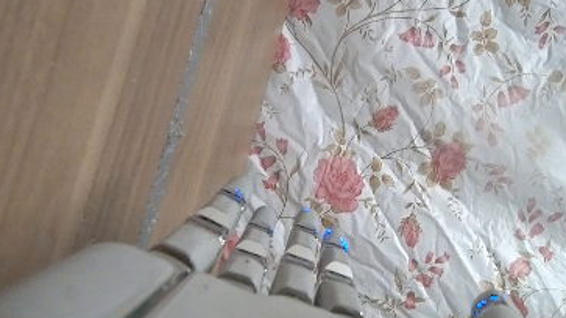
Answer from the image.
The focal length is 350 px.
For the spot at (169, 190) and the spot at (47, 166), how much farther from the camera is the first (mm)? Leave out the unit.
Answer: 128
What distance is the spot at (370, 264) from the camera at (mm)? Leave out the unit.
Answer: 507
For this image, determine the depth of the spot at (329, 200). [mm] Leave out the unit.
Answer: 528
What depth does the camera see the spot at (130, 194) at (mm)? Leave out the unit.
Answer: 245
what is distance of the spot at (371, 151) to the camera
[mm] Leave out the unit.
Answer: 548
